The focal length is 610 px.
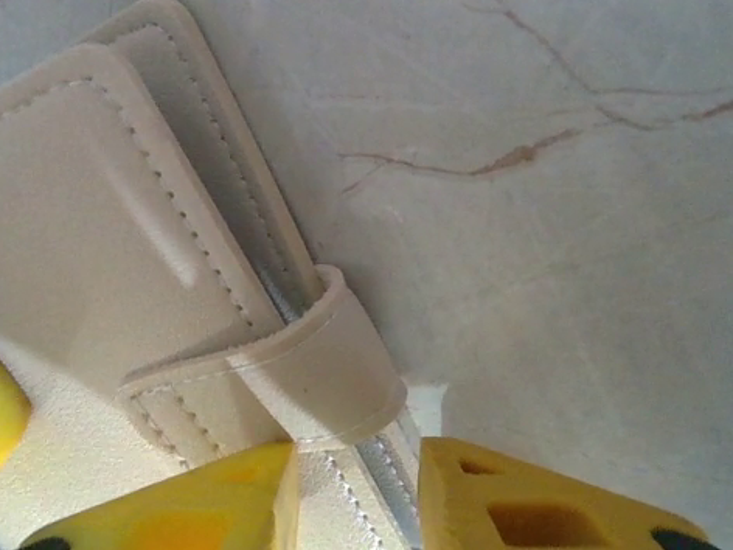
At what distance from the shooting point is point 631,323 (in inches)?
2.80

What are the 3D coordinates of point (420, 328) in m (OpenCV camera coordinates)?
(0.008, 0.008, 0.088)

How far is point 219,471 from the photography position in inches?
3.15

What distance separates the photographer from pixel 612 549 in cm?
6.3

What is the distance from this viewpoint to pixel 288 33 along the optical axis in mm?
73

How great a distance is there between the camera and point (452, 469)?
0.262ft

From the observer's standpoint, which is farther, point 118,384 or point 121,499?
point 118,384

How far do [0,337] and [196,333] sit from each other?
3.9 cm

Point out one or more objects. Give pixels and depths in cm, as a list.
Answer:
- closing strap [323, 387]: 8.4 cm

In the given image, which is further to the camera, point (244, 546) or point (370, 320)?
point (370, 320)

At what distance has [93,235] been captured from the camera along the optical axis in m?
0.083

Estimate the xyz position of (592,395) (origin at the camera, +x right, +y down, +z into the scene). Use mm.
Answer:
(29, 15, 80)

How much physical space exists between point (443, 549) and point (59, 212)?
6.6cm

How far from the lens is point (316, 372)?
8.3 cm

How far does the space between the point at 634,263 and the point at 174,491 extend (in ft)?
0.196

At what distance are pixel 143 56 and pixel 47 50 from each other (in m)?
0.029

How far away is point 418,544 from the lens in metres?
0.108
